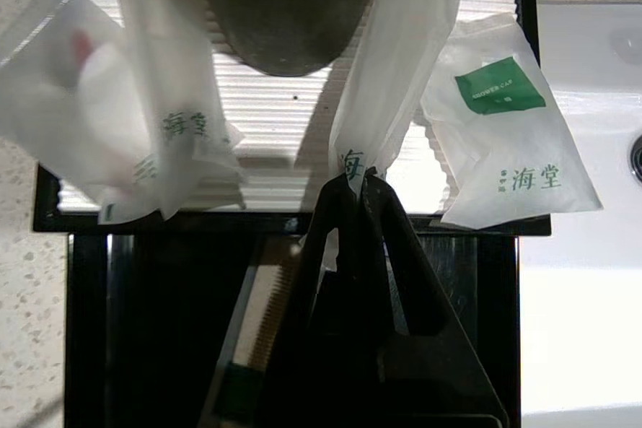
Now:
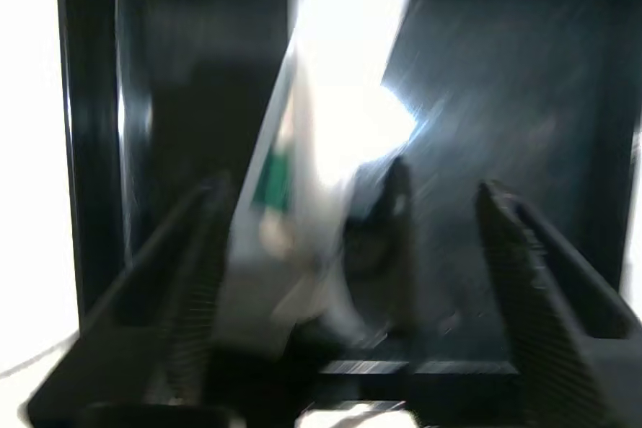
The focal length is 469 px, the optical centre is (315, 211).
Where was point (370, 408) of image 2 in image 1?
out of view
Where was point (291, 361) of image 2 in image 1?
out of view
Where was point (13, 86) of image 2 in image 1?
[21, 304]
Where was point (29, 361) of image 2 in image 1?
out of view
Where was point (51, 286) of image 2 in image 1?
out of view
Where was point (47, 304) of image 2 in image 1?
out of view
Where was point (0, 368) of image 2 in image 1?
out of view
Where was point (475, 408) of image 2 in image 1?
out of view
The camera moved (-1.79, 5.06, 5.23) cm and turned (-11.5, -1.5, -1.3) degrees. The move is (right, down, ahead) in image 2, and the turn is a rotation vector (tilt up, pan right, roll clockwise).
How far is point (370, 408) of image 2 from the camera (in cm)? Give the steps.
Same point in image 1: out of view, so can't triangulate
Depth by eye ~ 21.8 cm
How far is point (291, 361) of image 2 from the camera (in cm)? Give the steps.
Same point in image 1: out of view, so can't triangulate
Depth by eye ~ 21.5 cm
